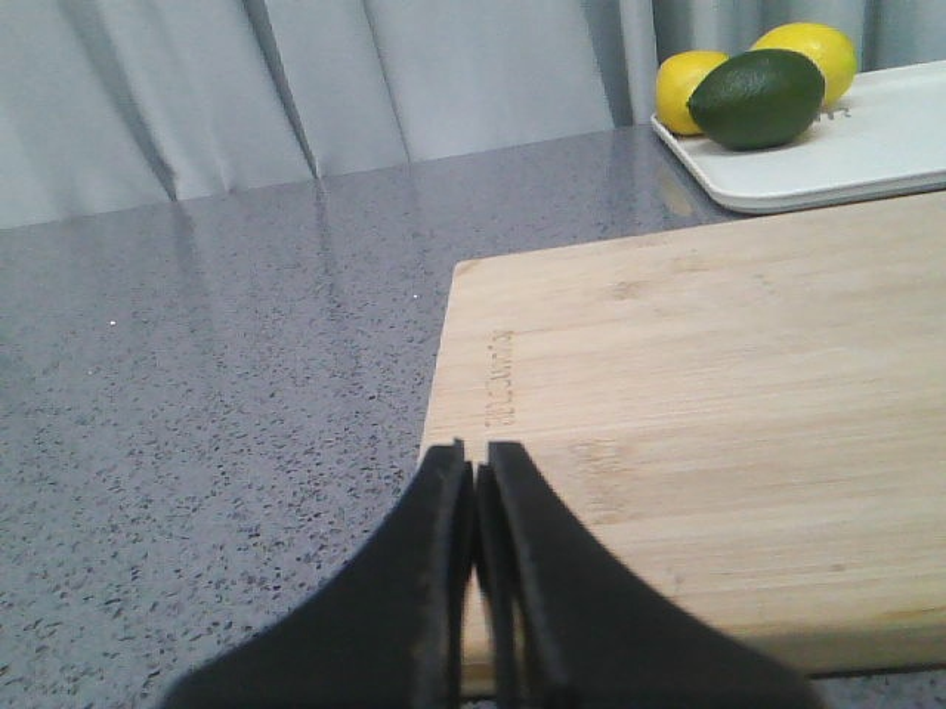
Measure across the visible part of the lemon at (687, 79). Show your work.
True size ~ 6.0 cm
Endpoints: (670, 129), (697, 51)
Apparent size = sqrt((697 - 670)**2 + (129 - 51)**2) = 83 px
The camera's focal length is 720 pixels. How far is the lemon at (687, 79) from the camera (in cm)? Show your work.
Distance from the camera = focal length * true size / apparent size = 720 * 6.0 / 83 = 52.0 cm
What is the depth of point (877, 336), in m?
0.246
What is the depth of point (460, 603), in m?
0.088
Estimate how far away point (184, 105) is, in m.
0.644
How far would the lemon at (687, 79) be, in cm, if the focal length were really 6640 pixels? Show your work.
Distance from the camera = focal length * true size / apparent size = 6640 * 6.0 / 83 = 480.0 cm
